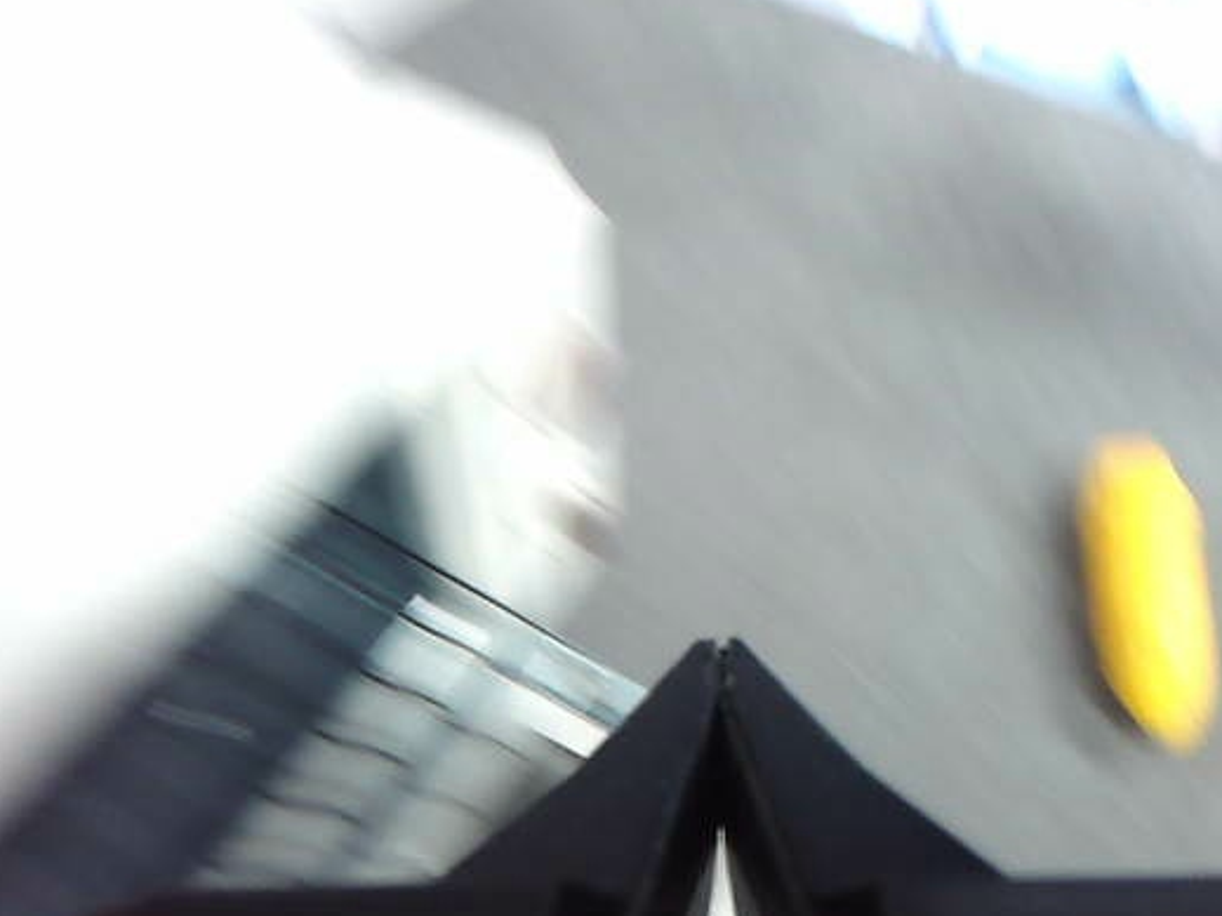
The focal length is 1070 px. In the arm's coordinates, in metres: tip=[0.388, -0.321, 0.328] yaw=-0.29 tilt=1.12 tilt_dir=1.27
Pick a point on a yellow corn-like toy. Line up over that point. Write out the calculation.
Yellow corn-like toy: pixel (1140, 519)
Spot straight below the gripper: below the image
Offset right in the image ~ 0.199 m
Offset up in the image ~ 0.258 m
Image right, in the arm's axes = (cos(yaw), sin(yaw)) = (cos(-0.29), sin(-0.29)) = (0.958, -0.286)
Image up, in the arm's axes = (-sin(yaw), cos(yaw)) = (0.286, 0.958)
Move = offset right * image right + offset up * image up = 0.199 * (0.958, -0.286) + 0.258 * (0.286, 0.958) = (0.264, 0.190) m
New position = tip + move = (0.388, -0.321) + (0.264, 0.190) = (0.652, -0.131) m
Distance to move = sqrt(0.264**2 + 0.190**2) = 0.325 m
Lined up to begin with (within 0.02 m)? 0.325 >= 0.02, so no
